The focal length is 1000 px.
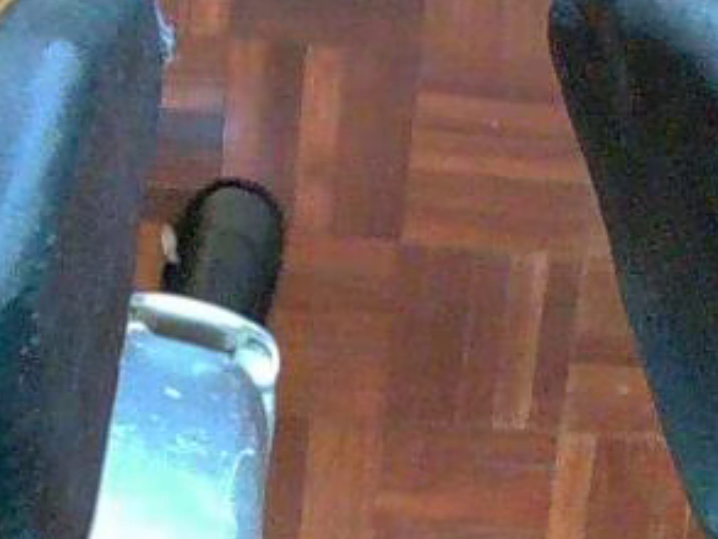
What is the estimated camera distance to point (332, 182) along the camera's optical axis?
0.675m

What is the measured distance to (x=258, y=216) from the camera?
65.8 centimetres

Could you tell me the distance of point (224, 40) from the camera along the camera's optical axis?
64.6 centimetres

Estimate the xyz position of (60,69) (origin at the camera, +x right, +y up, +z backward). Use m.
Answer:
(-0.021, 0.014, -0.068)

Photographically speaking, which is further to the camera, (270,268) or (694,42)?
(270,268)

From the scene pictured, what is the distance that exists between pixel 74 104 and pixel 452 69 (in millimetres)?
615

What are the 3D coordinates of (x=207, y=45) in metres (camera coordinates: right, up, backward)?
(-0.103, 0.151, -0.646)

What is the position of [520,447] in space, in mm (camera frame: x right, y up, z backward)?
(116, -125, -728)

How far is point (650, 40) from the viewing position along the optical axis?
0.076 meters

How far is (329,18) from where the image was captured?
0.648m

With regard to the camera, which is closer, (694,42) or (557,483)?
(694,42)

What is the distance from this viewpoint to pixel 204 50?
25.46 inches

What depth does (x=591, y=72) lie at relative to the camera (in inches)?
3.54

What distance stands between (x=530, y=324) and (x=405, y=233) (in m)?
0.112

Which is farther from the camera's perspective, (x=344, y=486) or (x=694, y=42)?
(x=344, y=486)

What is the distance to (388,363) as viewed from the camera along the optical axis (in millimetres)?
707

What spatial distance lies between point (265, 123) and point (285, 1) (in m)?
0.084

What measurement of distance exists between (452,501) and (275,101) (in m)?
0.314

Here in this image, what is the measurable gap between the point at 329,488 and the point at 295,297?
0.142 meters

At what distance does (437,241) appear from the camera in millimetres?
689

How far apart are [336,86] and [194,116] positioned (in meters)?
0.098
